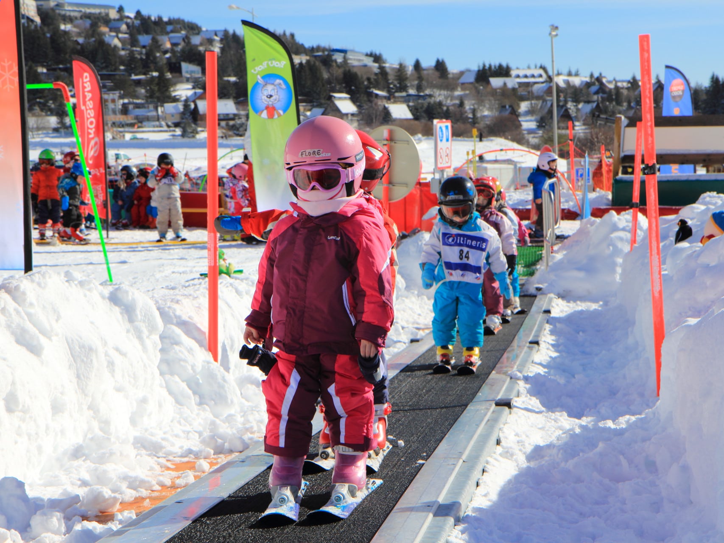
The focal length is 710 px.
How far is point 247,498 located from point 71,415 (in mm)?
1232

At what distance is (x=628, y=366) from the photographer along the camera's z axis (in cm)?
561

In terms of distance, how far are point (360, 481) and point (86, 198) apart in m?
15.0

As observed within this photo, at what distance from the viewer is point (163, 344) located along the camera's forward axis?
494 cm

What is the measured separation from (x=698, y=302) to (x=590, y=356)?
1.26 m

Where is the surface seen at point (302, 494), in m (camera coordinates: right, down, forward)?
(-0.28, 1.04, 3.32)

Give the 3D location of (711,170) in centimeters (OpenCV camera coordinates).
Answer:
(1608, -464, 3299)

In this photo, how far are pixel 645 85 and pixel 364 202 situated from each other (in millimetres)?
2140

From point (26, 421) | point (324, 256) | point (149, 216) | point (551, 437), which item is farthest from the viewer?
point (149, 216)

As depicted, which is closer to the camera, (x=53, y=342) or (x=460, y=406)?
(x=53, y=342)

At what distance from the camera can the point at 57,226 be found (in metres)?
13.8

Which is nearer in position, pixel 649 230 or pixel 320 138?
pixel 320 138

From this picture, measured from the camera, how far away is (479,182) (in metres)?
7.55

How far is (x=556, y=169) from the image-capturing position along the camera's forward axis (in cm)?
1159

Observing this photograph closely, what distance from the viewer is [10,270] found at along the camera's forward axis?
17.0 ft

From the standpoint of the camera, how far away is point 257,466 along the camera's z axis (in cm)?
381

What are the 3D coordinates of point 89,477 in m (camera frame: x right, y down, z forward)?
(-1.38, 1.04, 3.61)

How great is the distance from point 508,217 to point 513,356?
91.0 inches

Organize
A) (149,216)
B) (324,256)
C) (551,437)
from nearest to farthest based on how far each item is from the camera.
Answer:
(324,256)
(551,437)
(149,216)

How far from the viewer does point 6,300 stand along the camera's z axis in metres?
3.99

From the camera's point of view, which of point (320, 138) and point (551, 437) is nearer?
point (320, 138)

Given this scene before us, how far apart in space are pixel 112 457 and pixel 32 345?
0.77 meters

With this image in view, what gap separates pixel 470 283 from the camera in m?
5.73
